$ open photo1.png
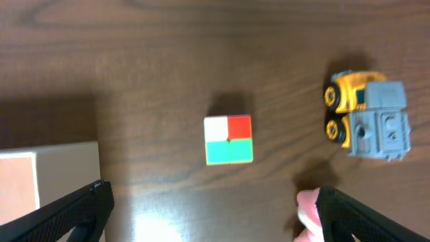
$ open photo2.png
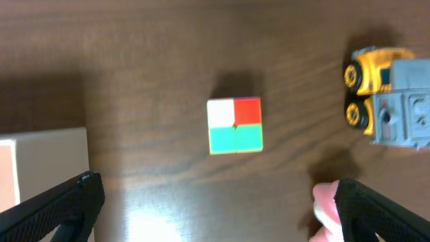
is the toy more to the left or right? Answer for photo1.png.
right
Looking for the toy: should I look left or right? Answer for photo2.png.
right
